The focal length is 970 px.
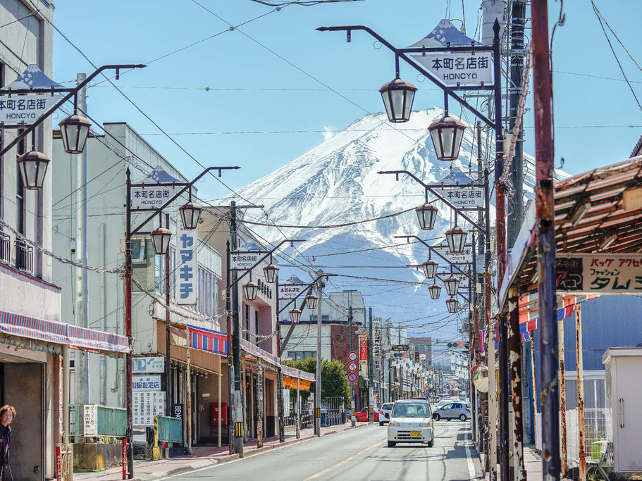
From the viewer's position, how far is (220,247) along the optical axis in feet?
165

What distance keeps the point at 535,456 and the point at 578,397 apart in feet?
38.1

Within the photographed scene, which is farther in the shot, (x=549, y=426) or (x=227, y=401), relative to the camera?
(x=227, y=401)

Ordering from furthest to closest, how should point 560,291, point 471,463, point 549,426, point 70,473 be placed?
point 471,463, point 70,473, point 560,291, point 549,426

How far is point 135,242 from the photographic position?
1445 inches

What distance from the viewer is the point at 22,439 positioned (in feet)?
74.9

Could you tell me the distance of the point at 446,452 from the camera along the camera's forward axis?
34.8 metres

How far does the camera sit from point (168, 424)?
3412 centimetres

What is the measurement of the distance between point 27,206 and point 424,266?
15.4 meters

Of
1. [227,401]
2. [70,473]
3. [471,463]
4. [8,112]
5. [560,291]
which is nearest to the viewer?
[560,291]

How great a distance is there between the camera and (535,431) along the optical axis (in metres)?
31.6

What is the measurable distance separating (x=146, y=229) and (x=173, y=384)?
742cm

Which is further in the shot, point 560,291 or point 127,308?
point 127,308

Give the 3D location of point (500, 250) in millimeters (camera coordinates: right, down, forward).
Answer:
(2817, 155, 15151)

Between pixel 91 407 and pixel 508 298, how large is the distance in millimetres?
16980

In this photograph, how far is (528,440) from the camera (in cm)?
3623

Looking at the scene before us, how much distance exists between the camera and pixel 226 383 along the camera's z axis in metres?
46.3

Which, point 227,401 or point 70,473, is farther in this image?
point 227,401

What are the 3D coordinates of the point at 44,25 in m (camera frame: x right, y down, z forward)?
(-6.88, -5.34, 24.12)

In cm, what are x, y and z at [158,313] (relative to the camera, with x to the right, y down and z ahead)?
(-604, 272, 3597)

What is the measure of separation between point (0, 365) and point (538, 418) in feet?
49.4

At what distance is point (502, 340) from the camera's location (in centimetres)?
1461

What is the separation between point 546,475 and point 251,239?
158 ft
